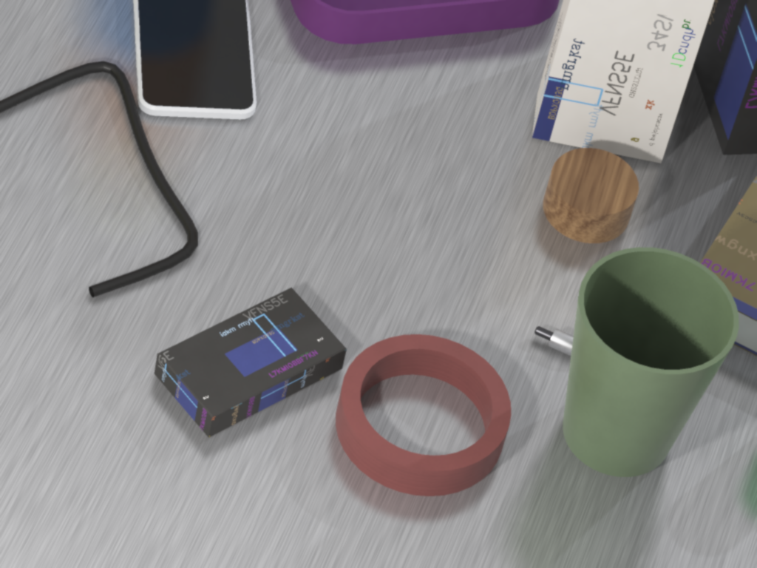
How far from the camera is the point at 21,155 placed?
6.220 feet

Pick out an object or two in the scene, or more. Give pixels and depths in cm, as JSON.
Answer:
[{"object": "cylinder", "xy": [591, 195], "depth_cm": 190.9}]

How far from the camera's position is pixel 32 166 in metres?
1.892

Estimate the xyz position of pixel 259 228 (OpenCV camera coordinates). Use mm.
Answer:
(-71, -33, 1888)

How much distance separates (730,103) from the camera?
6.455ft

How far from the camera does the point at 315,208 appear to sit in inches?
74.99

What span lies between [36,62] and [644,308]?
418mm

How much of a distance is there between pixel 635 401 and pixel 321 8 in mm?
380

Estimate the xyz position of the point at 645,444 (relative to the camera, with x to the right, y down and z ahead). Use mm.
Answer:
(150, 90, 1778)

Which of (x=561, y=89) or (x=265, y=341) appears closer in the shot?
(x=265, y=341)

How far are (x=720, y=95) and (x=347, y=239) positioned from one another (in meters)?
0.266

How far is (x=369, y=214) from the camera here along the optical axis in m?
1.908

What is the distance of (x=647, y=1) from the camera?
187.0cm

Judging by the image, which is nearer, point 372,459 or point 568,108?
point 372,459

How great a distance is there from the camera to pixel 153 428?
5.839 feet

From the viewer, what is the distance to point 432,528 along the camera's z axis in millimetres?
1765

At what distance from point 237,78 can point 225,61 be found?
0.016m
